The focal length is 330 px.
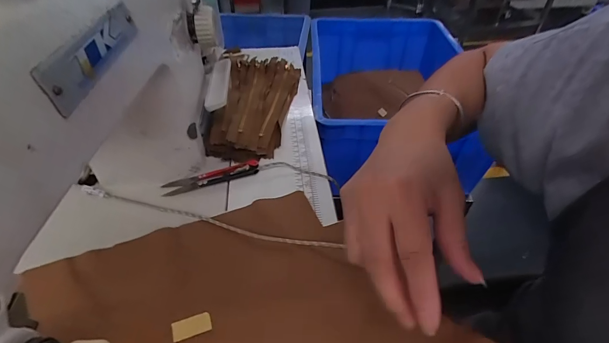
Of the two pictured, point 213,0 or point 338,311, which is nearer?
point 338,311

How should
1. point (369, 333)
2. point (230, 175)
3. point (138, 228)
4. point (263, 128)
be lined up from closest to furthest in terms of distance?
point (369, 333) < point (138, 228) < point (230, 175) < point (263, 128)

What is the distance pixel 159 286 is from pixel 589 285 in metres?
0.315

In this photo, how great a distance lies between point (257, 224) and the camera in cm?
32.1

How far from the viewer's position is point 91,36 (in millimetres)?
181

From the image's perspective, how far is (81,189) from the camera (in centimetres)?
35.6

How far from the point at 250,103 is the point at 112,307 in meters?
0.269

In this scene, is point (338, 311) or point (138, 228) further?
point (138, 228)

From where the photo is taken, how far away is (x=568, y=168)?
0.811 ft

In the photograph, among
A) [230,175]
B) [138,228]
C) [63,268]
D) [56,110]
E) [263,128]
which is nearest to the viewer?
[56,110]

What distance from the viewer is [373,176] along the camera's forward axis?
0.225 metres

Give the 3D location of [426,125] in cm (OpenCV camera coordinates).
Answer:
(10.1, -3.8, 27.7)

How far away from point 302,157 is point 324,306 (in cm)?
18.6

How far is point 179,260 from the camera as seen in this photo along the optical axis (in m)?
0.296

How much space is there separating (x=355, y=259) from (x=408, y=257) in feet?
0.135

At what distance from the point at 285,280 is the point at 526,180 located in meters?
0.236

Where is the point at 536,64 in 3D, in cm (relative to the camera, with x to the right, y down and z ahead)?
(20.1, -9.3, 29.0)

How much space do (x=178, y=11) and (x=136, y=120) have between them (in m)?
0.114

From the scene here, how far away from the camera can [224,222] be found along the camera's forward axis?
32.7cm

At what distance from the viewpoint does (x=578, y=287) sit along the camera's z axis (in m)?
0.232

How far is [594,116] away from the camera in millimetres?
222

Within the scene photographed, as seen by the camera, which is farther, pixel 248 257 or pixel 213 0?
pixel 213 0

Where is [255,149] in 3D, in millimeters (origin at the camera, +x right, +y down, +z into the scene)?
(-57, -26, 392)
